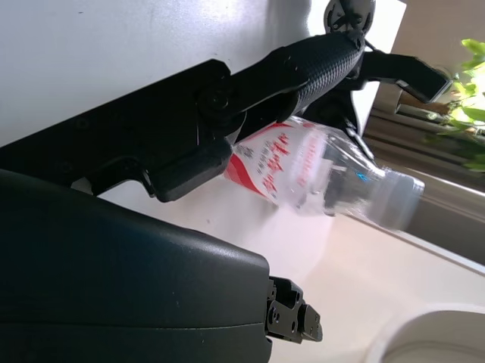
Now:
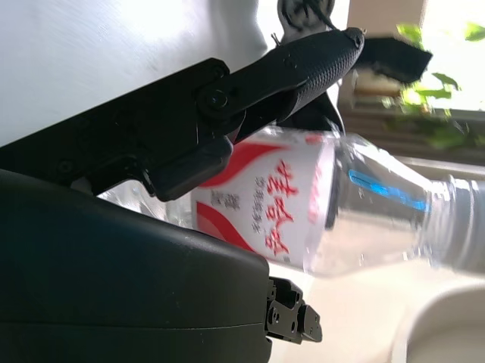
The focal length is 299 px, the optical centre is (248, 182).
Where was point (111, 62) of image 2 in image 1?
[189, 45]
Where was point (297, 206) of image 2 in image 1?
[287, 161]
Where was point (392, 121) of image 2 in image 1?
[433, 134]
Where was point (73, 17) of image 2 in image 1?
[174, 13]
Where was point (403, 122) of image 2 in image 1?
[444, 138]
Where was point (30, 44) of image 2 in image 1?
[147, 29]
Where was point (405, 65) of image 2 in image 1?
[423, 83]
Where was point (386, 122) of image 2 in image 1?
[427, 135]
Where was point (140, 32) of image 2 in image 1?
[213, 26]
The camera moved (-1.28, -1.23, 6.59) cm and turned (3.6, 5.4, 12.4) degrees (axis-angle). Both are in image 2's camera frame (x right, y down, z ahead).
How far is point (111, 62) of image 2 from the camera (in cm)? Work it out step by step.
Same point in image 1: (189, 45)
Lens distortion: small
Without the rotation = (189, 45) rotated by (-3.6, -5.4, -12.4) degrees = (135, 82)
Shift in x = 135 - 111 = 24 px
Pixels from centre = 135 - 248 = -113 px
Depth = (focal length * move right - pixels from centre * move ahead) / shift = (299 * (-1.28) - (-113) * 6.59) / 24 = (-382.72 - (-744.67)) / 24 = 361.95 / 24 = 15.1 cm
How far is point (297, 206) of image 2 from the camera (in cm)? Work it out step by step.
Same point in image 1: (287, 161)
Lens distortion: small
Without the rotation = (287, 161) rotated by (-3.6, -5.4, -12.4) degrees = (255, 175)
Shift in x = 255 - 297 = -42 px
Pixels from centre = 255 - 248 = 7 px
Depth = (focal length * move right - pixels from centre * move ahead) / shift = (299 * (-1.28) - 7 * 6.59) / (-42) = (-382.72 - 46.13) / (-42) = -428.85 / (-42) = 10.2 cm
